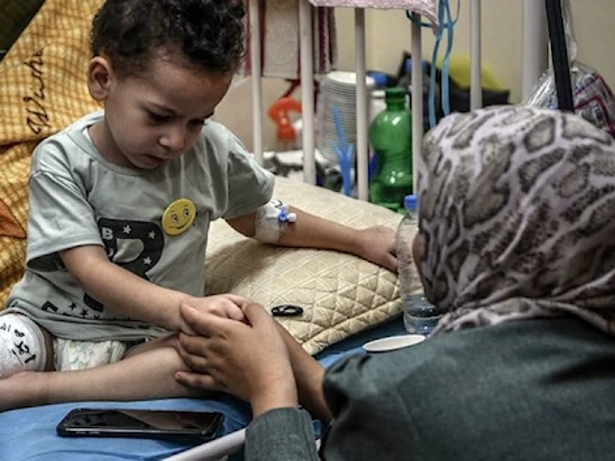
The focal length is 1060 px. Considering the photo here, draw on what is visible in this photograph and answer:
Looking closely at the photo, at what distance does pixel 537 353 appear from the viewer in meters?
0.86

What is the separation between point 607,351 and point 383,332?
2.72 feet

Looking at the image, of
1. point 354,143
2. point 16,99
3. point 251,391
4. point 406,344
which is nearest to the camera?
point 251,391

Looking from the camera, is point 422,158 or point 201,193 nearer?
point 422,158

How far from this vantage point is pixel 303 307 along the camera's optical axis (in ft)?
5.21

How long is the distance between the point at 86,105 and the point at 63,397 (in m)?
0.70

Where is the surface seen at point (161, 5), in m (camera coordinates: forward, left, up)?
(1.34, 0.19, 0.29)

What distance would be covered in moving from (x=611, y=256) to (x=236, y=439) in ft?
1.69

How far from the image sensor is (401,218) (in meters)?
1.83

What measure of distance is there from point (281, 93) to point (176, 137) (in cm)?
150

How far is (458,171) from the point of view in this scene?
2.89 ft

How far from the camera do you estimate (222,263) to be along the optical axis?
174cm

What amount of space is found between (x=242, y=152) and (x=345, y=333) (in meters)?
0.32

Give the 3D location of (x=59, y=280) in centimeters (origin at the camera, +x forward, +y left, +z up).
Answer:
(145, 34, -7)

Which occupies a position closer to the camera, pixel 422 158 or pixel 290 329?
pixel 422 158

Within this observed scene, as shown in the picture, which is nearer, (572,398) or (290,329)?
(572,398)

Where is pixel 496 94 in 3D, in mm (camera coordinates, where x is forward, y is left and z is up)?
(2297, -410, 294)

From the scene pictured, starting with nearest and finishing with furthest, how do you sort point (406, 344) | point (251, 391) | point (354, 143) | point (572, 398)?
point (572, 398) → point (251, 391) → point (406, 344) → point (354, 143)

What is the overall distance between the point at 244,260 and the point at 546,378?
0.92m

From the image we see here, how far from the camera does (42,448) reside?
1.22 m

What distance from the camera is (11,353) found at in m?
1.40

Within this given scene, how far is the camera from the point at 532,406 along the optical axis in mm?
846

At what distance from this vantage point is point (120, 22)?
1.36 metres
